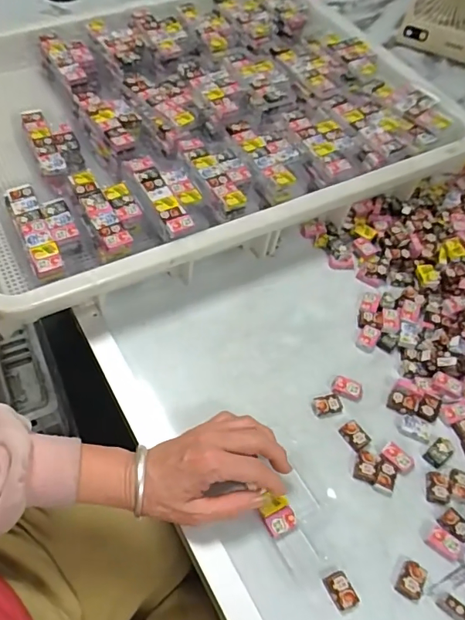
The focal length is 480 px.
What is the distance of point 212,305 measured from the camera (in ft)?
1.726

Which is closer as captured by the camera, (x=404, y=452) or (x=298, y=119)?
(x=404, y=452)

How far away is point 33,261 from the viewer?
446 millimetres

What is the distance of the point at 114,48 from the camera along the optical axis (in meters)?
0.685

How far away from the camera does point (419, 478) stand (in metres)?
0.435

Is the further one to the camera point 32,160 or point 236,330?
point 32,160

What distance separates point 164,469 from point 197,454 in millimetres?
30

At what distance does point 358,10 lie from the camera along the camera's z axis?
0.970m

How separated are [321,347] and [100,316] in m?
0.235

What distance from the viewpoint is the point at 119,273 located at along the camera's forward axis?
0.450 meters

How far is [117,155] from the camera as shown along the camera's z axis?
562mm

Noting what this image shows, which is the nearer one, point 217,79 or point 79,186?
point 79,186

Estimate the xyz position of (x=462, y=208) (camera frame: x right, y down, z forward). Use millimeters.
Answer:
(278, -121, 640)

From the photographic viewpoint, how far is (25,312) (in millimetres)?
419

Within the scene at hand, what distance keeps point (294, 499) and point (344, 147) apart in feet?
1.333

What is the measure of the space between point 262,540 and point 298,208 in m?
0.328

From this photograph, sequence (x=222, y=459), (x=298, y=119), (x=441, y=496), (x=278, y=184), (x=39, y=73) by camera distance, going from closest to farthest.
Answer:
(x=222, y=459), (x=441, y=496), (x=278, y=184), (x=298, y=119), (x=39, y=73)

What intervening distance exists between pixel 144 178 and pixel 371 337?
29.5 cm

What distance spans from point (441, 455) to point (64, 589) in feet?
1.190

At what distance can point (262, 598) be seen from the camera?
35.7 centimetres

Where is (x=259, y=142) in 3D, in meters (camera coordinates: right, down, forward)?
(0.028, -0.192, 0.584)

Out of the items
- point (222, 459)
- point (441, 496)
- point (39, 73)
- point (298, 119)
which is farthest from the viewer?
point (39, 73)

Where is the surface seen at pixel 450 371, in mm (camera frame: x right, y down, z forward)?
(209, 63, 487)
